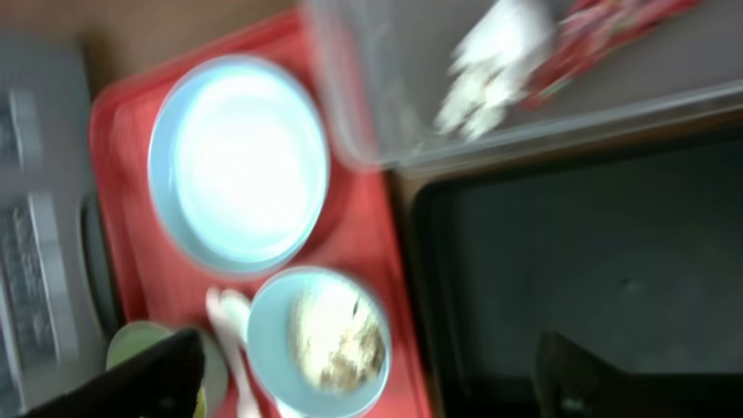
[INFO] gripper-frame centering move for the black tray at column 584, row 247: Right 14.8 centimetres, then down 6.1 centimetres.
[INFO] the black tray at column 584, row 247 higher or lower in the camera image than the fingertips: Higher.
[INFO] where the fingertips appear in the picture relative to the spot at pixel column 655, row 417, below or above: Above.
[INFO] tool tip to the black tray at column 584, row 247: 22.1 centimetres.
